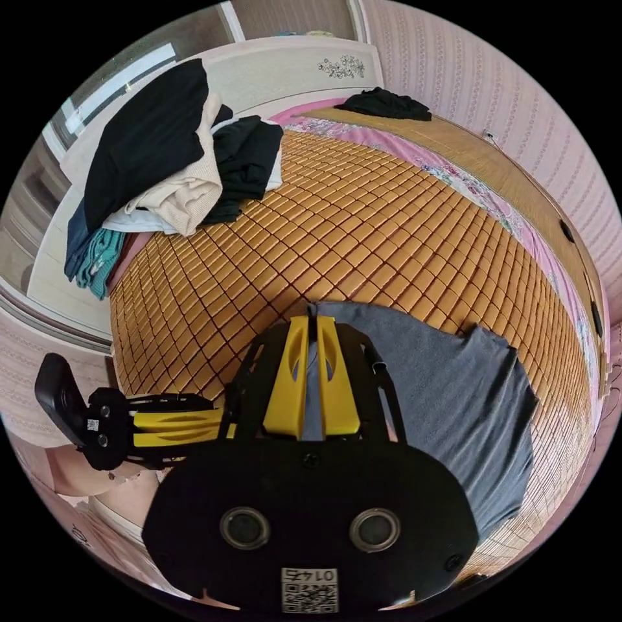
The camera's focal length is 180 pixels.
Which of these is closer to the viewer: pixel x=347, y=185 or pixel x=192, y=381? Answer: pixel x=192, y=381
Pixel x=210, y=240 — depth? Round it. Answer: 30 centimeters
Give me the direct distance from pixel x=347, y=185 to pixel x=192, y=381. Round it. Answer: 43 centimeters
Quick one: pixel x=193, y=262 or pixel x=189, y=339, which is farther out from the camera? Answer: pixel x=193, y=262
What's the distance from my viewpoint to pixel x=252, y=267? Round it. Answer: 26 centimeters
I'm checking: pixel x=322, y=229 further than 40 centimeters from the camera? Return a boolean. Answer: false
